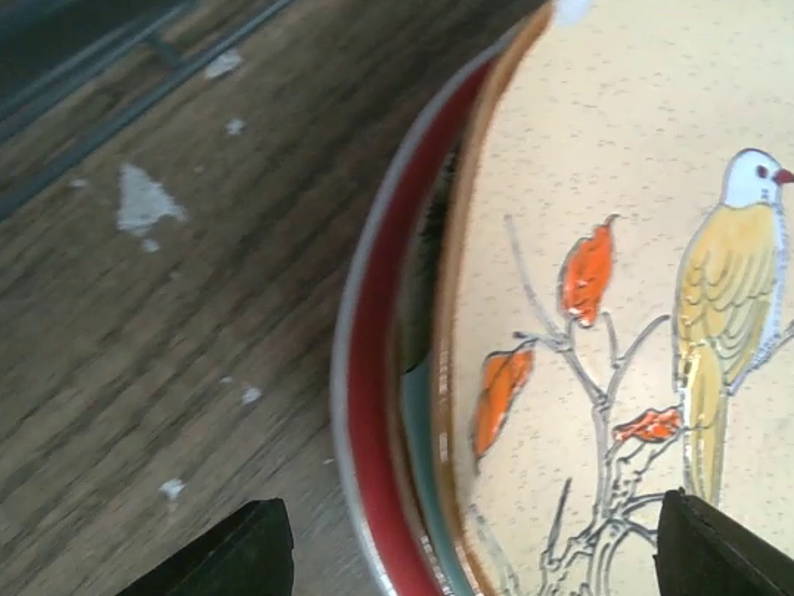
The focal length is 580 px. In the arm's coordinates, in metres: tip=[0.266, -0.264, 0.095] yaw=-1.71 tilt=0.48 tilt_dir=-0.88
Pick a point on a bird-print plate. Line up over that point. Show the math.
Bird-print plate: at (689, 294)
Where the gripper would land: (442, 491)
Gap right in the picture ≈ 0.075 m
Gap up in the picture ≈ 0.037 m
Picture right, in the arm's axes = (cos(yaw), sin(yaw)) = (cos(-1.71), sin(-1.71)) = (-0.139, -0.990)
Picture up, in the arm's axes = (-sin(yaw), cos(yaw)) = (0.990, -0.139)
Move = gap right * picture right + gap up * picture up = 0.075 * (-0.139, -0.990) + 0.037 * (0.990, -0.139) = (0.026, -0.079) m
Goal = tip + move = (0.266, -0.264) + (0.026, -0.079) = (0.292, -0.343) m
Distance to move = sqrt(0.026^2 + (-0.079)^2) = 0.083 m
Lined up before moving (within 0.02 m)? 0.083 >= 0.02, so no
